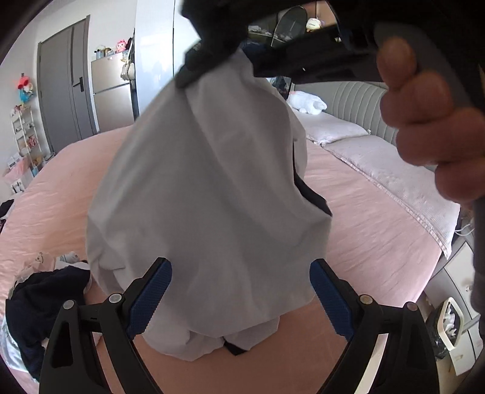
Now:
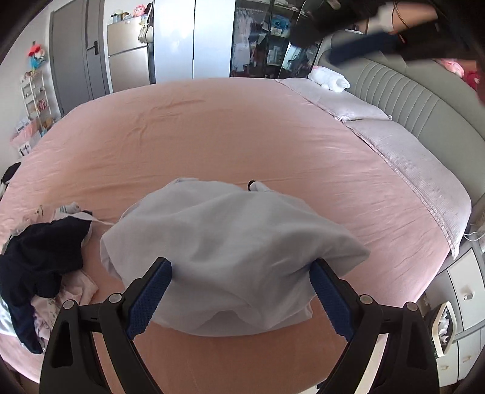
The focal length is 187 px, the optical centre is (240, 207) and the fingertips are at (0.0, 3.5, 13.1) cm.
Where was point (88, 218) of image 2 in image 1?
[88, 267]
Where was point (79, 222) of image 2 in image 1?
[80, 271]
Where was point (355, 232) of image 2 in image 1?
[338, 258]
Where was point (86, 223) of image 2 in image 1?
[86, 272]
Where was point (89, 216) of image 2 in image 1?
[89, 266]
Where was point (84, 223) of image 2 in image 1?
[84, 273]
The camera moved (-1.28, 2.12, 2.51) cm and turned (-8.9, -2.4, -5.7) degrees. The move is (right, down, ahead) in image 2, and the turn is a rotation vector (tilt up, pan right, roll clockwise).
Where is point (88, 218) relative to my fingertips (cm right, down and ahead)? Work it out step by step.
In image 1: (88, 267)
Lens distortion: too large to triangulate
Estimated depth: about 21.1 cm
Right of the camera: about -22.6 cm
Down from the camera: about 1.6 cm
Offset = (right, down, depth) - fingertips = (-22.6, 1.6, 21.1) - (0.0, 3.5, 13.1) = (-22.6, -1.9, 8.0) cm
Would closing now pinch that exact spot? no
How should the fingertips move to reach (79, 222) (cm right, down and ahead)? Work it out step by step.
In image 1: (80, 271)
Lens distortion: too large to triangulate
Estimated depth: about 19.8 cm
Right of the camera: about -23.5 cm
Down from the camera: about 2.2 cm
Offset = (right, down, depth) - fingertips = (-23.5, 2.2, 19.8) - (0.0, 3.5, 13.1) = (-23.5, -1.3, 6.7) cm
Would closing now pinch that exact spot? no
